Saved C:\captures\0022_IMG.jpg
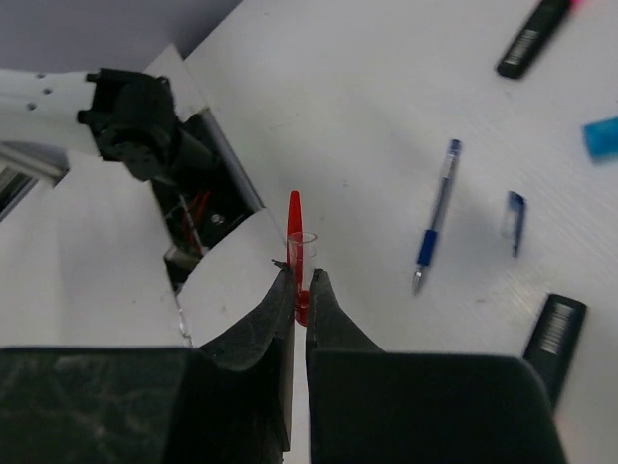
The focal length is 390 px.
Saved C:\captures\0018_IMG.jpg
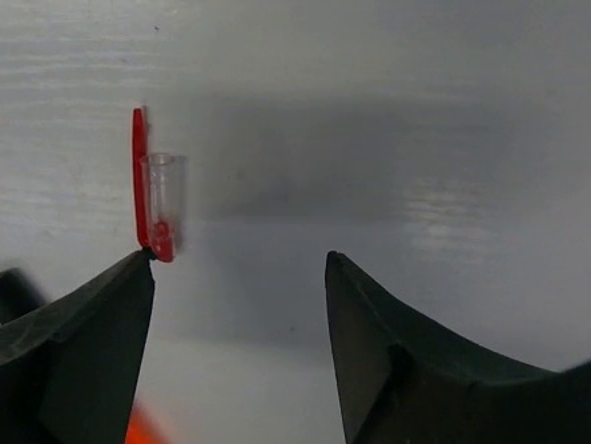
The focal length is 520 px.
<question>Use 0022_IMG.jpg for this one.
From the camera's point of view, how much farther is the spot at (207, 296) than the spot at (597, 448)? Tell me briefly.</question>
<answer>0.191 metres more distance.</answer>
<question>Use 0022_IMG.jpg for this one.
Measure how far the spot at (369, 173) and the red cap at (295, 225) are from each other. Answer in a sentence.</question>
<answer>I get 0.228 metres.</answer>
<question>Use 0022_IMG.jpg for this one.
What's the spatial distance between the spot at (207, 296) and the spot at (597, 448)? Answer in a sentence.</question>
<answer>The distance is about 0.340 metres.</answer>
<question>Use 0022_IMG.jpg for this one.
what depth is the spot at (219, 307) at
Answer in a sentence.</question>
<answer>It's 0.399 metres away.</answer>
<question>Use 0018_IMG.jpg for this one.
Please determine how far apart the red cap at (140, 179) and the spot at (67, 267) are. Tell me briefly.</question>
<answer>Roughly 0.044 metres.</answer>
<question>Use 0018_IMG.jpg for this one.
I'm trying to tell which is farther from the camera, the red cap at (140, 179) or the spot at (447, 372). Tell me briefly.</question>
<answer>Probably the red cap at (140, 179).</answer>
